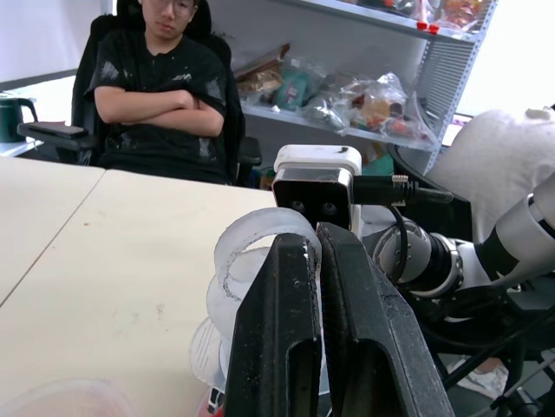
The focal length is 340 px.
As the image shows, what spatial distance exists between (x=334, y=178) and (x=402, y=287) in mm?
196

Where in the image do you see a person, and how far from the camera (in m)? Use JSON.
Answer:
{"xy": [165, 88], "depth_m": 1.064}

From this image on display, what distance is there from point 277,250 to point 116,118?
1095 mm

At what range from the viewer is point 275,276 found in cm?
7.0

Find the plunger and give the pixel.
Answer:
(261, 253)

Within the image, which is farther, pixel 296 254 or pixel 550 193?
pixel 550 193

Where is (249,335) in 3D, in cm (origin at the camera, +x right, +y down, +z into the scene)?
(-0.5, 2.2, 6.2)

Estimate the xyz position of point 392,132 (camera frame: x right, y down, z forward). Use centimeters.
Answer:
(51.0, -34.8, 149.2)

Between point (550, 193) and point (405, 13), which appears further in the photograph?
point (405, 13)

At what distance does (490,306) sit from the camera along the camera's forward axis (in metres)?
0.336

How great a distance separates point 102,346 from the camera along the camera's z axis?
30.7cm

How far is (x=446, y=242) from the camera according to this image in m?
0.329

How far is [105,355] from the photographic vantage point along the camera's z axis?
0.984ft

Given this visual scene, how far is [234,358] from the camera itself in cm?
6.0

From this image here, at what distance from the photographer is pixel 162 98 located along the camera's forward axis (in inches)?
40.97

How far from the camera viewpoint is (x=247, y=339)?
6.1cm

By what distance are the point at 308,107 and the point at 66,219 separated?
1213 millimetres

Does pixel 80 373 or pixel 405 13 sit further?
pixel 405 13

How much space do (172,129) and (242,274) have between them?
3.452 ft
